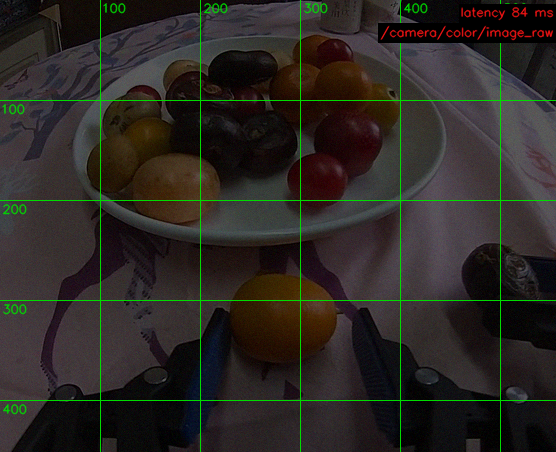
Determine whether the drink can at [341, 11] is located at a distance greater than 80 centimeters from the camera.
No.
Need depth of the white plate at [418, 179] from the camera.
14.6 centimeters.
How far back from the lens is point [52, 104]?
29.1 centimeters.
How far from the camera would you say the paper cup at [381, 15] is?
39.8 centimeters.
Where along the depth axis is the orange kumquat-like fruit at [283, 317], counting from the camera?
10.5 centimeters.
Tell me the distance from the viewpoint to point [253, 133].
17.8 centimeters.
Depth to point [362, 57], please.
25.5 centimeters.
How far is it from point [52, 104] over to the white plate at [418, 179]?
39.9 centimeters.
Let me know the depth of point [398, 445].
6.0 centimeters.
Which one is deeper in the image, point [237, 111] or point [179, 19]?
Point [179, 19].
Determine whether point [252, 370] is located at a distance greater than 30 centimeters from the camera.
No.
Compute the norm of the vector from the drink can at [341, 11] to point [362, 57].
21.9 centimeters.
